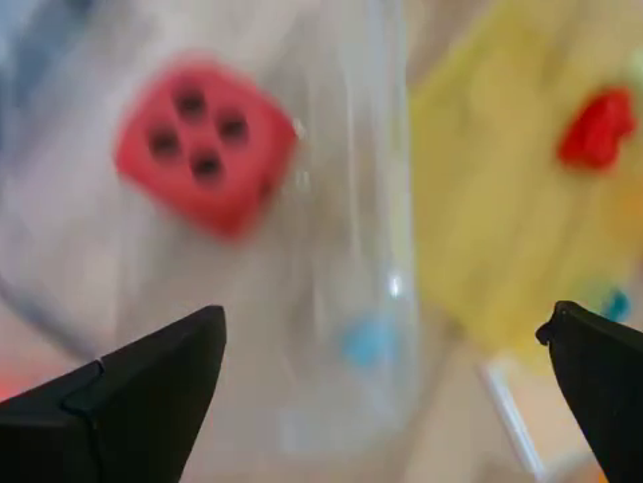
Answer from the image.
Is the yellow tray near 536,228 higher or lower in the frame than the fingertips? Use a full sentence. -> The yellow tray near 536,228 is higher in the frame.
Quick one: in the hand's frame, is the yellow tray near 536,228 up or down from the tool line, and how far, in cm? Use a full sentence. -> The gripper's vertical error to the yellow tray near 536,228, expressed in its own frame, is 4.5 cm down.
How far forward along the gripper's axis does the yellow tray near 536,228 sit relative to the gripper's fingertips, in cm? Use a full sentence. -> The remaining forward travel before the fingers are even with the yellow tray near 536,228 is 21.8 cm.
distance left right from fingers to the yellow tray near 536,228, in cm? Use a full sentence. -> The left-right offset of the yellow tray near 536,228 with respect to the end effector is 13.4 cm right.
